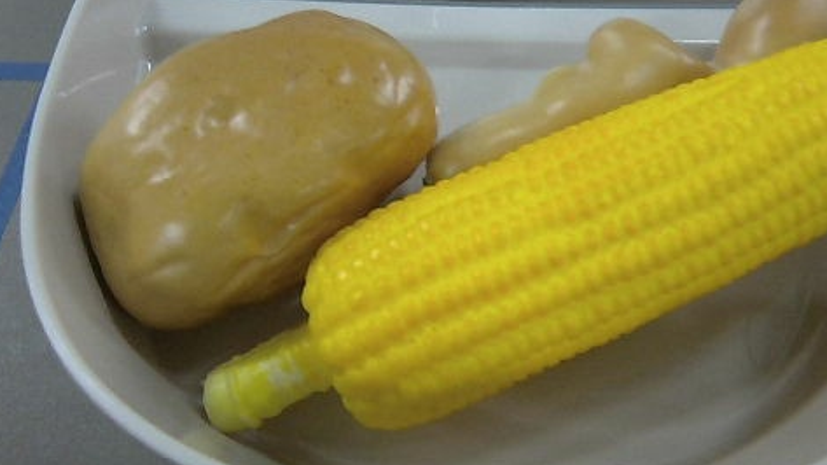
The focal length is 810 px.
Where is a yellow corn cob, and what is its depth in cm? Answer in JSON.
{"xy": [523, 261], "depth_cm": 17.1}
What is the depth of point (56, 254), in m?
0.18
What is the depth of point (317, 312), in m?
0.17
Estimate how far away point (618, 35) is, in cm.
21.1
